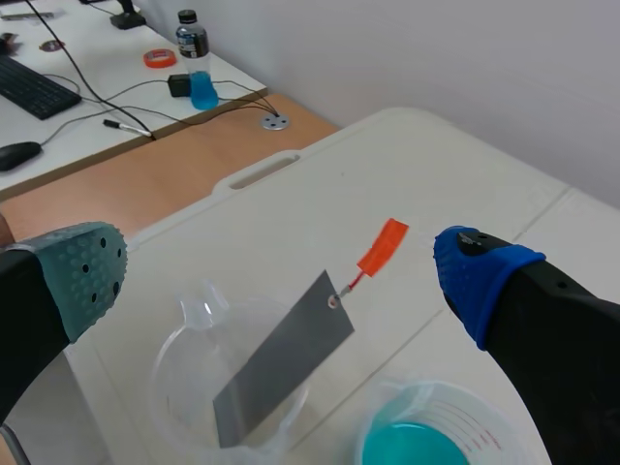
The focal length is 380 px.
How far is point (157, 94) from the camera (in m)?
1.001
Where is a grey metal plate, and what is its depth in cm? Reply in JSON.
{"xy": [280, 363], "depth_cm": 23.2}
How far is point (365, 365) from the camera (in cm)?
31.9
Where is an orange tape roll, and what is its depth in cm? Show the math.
Pixel: (160, 58)
Opposite edges: (142, 58), (176, 58)
Apparent size = 176 − 142 = 34 px
True size ≈ 10.3 cm
Distance from the camera = focal length × true size ÷ apparent size = 380 × 10.3 ÷ 34 = 115.1 cm
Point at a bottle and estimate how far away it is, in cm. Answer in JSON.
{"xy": [194, 58], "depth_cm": 87.3}
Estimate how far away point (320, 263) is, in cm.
39.0
